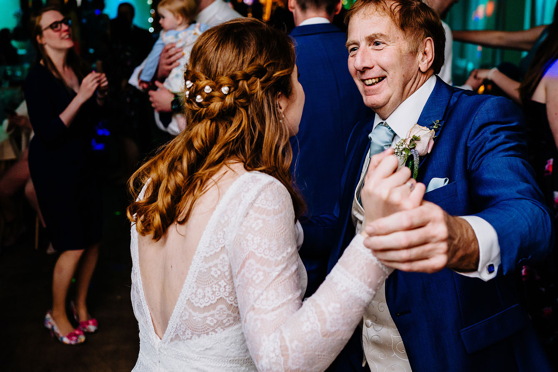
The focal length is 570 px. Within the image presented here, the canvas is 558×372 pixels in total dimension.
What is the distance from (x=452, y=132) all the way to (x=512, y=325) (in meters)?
0.43

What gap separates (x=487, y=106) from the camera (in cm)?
125

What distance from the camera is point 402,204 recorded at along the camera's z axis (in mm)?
760

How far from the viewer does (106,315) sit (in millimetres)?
3357

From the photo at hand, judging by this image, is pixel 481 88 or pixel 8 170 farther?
pixel 8 170

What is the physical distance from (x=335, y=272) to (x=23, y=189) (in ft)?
13.6

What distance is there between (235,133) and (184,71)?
8.0 inches

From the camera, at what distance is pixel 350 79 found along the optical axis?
7.58 ft

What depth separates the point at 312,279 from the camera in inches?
82.1

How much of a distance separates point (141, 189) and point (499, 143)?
77cm

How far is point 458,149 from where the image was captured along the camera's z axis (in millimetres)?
1258

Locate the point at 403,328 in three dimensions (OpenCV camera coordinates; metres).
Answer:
(0.27, 0.31, 1.28)

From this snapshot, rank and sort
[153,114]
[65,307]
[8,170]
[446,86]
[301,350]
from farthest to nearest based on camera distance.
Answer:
1. [153,114]
2. [8,170]
3. [65,307]
4. [446,86]
5. [301,350]

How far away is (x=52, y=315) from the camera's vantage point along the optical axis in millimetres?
3101

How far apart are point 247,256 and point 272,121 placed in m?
0.33

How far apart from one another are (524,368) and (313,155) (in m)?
1.18

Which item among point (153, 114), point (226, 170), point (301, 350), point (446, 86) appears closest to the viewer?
point (301, 350)

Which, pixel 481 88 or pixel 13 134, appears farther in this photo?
pixel 13 134

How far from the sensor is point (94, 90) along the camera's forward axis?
2872 mm

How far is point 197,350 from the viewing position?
43.6 inches

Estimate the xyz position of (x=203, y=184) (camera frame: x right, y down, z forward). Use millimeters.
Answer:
(-145, -3, 1092)

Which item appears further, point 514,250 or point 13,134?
point 13,134

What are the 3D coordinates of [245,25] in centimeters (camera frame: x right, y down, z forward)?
(-7, -32, 115)
